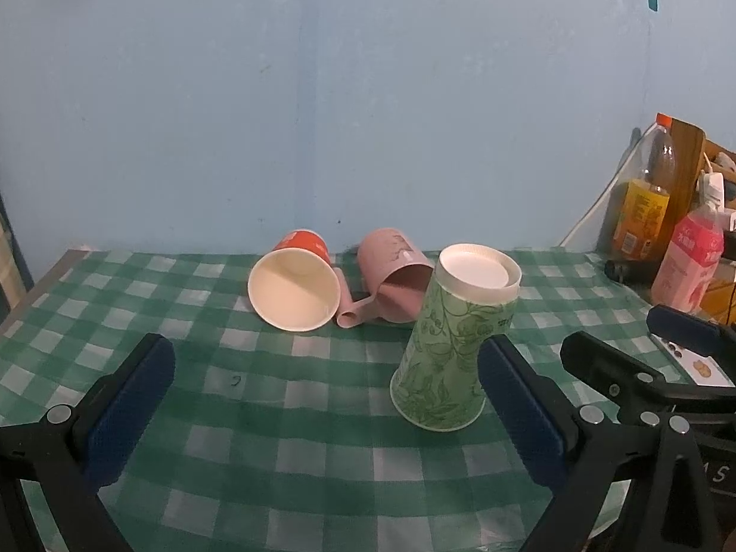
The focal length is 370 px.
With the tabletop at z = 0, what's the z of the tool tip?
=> 6.2 inches
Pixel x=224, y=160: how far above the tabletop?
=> 5.0 inches
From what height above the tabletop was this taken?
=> 9.7 inches
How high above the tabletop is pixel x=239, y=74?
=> 9.2 inches
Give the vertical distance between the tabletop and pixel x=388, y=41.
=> 11.1 inches
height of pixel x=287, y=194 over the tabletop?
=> 3.3 inches
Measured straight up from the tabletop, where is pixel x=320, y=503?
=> 0.0 inches
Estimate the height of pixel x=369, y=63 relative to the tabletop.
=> 9.9 inches
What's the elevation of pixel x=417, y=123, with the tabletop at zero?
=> 7.2 inches
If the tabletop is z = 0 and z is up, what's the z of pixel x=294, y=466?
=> 0.0 inches
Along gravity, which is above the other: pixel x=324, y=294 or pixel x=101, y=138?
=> pixel x=101, y=138
